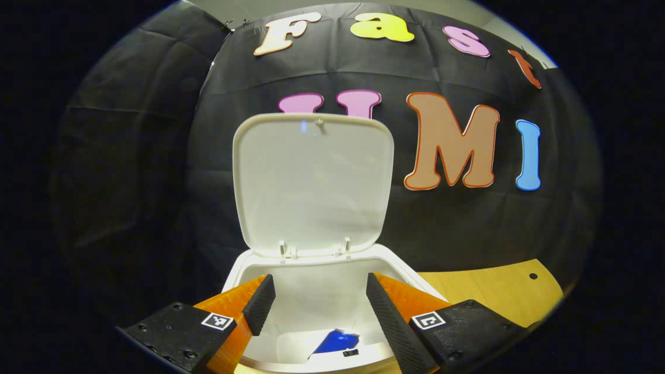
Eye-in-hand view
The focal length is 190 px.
More than 50 cm between the camera and the point at 338,125? -> nope
How far is the point at 324,160 located from the point at 361,102? -> 34.2 cm
From the camera, how far is the point at 324,160? -> 20.2 cm
distance from camera to the point at 210,140? -> 58.0 cm
depth from camera for the point at 341,209 -> 22.3 cm
What's the z-distance of the point at 277,170 from the camera? -> 19.3 cm
So is the point at 435,233 further from the camera than 70 cm, would you say? -> nope
